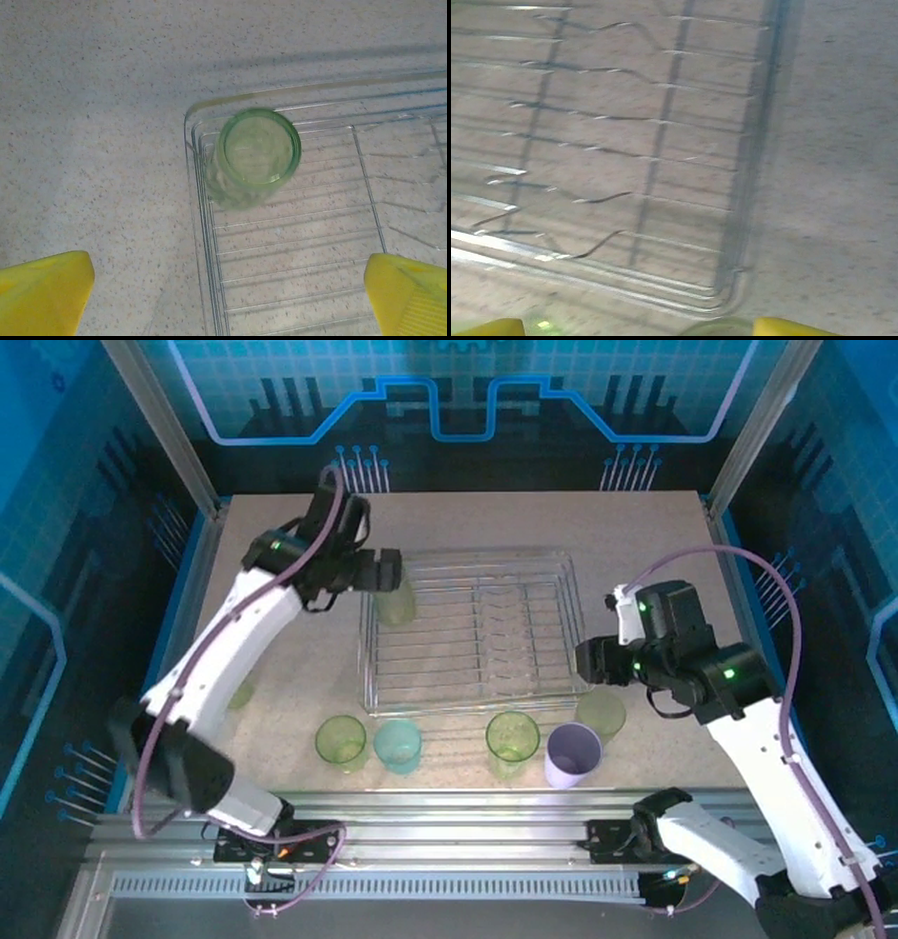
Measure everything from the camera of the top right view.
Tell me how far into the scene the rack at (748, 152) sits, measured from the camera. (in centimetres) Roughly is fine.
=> 34
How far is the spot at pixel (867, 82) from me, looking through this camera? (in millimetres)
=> 342
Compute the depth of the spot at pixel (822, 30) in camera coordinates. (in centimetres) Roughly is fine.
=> 36
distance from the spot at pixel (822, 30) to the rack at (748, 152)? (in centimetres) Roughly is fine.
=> 12
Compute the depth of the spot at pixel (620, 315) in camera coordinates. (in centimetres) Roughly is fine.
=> 32
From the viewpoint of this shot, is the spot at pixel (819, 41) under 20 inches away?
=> Yes.
